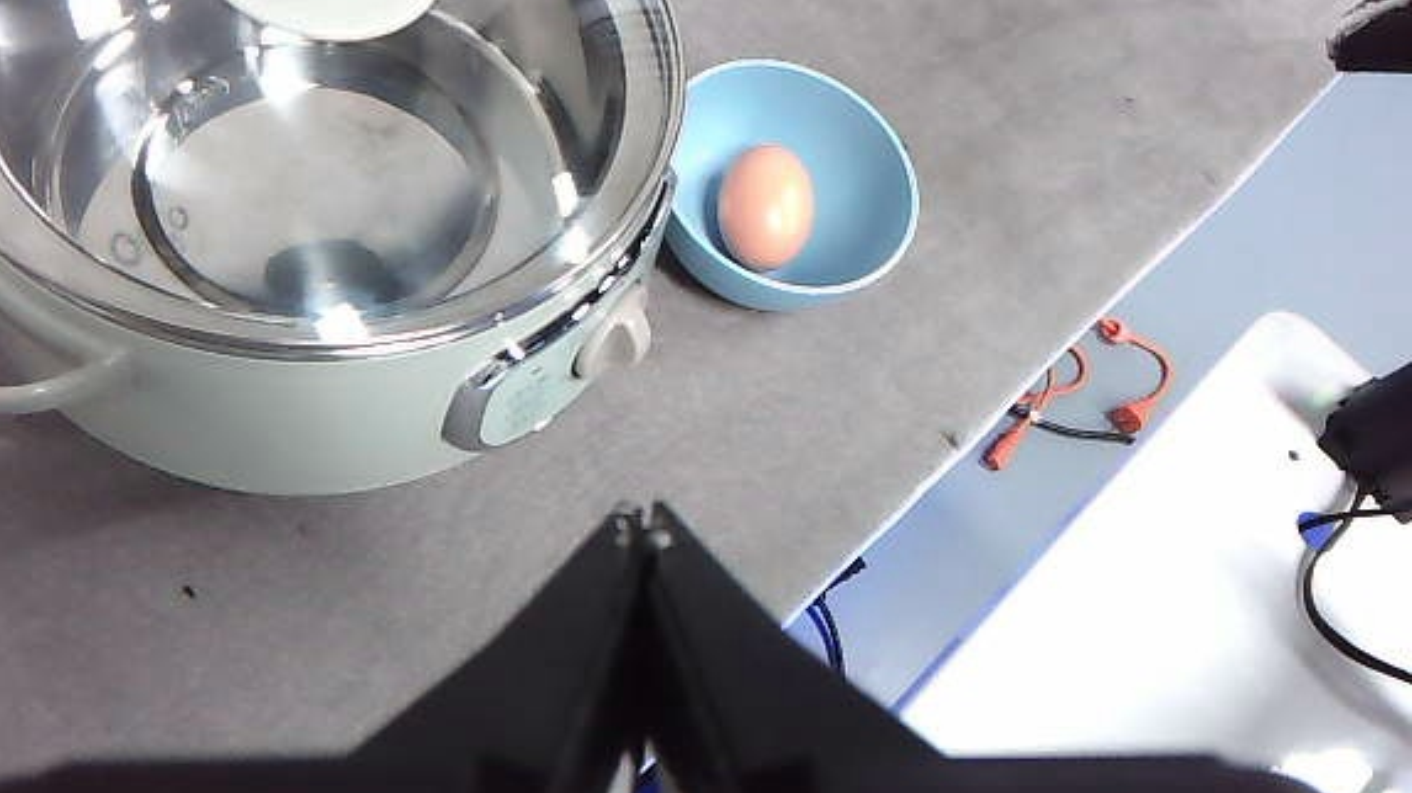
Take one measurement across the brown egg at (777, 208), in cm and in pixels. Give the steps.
Real size: about 4.3 cm
Opposite edges: (718, 208), (814, 208)
Size in the image = 814 - 718 = 96 px
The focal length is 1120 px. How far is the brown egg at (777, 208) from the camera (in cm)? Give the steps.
Depth = focal length * real size / size in the image = 1120 * 4.3 / 96 = 50.2 cm
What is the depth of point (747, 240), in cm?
48.9
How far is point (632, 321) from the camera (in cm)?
38.2
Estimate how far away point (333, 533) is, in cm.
42.3
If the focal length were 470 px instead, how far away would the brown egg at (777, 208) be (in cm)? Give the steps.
Depth = focal length * real size / size in the image = 470 * 4.3 / 96 = 21.1 cm
